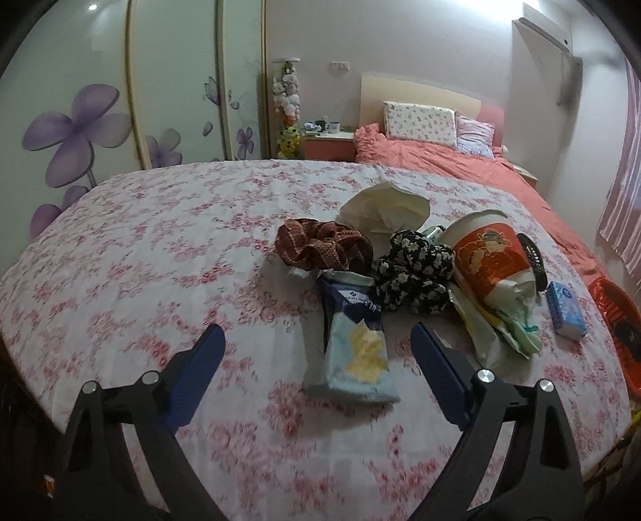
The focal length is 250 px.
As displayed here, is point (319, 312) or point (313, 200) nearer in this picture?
point (319, 312)

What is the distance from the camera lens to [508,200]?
16.69 inches

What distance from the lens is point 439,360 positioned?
0.080 m

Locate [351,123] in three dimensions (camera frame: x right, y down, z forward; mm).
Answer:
(288, -1283, 2004)

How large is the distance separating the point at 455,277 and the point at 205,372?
0.205 metres

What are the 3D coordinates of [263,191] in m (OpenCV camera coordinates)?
(-0.090, -0.115, 0.378)

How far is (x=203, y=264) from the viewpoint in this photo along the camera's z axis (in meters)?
0.243

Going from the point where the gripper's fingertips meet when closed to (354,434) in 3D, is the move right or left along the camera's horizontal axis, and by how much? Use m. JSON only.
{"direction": "right", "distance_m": 0.022}

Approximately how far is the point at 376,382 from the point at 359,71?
235.6 cm

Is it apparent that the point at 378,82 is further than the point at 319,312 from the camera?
Yes

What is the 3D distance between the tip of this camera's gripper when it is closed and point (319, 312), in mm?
72

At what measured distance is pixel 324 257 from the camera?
8.15 inches

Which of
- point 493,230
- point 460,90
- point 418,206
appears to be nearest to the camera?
point 493,230

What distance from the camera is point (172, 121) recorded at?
881 mm

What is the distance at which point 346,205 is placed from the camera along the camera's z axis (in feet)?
1.006

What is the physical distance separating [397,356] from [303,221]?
0.527 feet

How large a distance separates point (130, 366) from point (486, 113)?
2745 mm

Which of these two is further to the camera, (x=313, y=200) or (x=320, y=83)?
(x=320, y=83)

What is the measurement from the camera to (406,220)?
25.2cm

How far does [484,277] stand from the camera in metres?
0.174

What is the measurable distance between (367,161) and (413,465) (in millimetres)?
1461

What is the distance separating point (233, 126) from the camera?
144.6 centimetres

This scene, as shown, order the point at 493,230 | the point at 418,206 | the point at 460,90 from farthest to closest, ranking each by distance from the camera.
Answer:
the point at 460,90
the point at 418,206
the point at 493,230

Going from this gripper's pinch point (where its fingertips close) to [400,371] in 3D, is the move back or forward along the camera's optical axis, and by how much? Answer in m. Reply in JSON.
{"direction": "forward", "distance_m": 0.031}

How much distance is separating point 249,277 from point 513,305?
0.255 metres

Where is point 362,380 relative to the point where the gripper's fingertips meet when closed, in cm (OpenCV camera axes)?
(2.6, 3.7, 0.7)

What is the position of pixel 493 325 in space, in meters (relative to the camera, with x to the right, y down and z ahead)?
(0.146, 0.052, 0.165)
